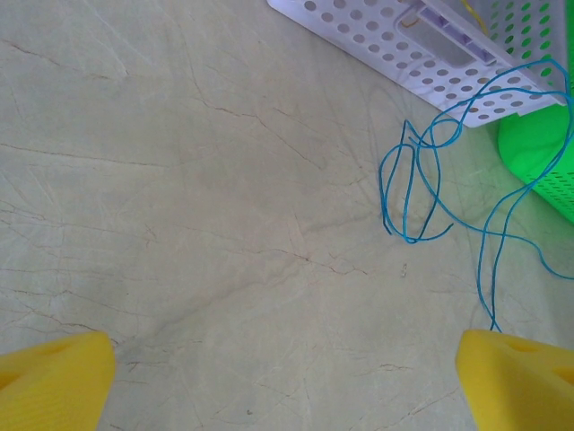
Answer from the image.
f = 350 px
[request] The white basket located at 429,45: offset from the fingertips, in the hand frame? Roughly is fine.
[reply] Go 108 mm to the right, 73 mm up and 218 mm forward.
[request] How much left-right adjustment before the fingers are lined up with the green basket located at 531,139? Roughly is fine.
[reply] Just about 232 mm to the right.
[request] How far is it, along the gripper's heading, from the fingertips to the green basket located at 531,139? Roughly is fine.
[reply] About 254 mm.
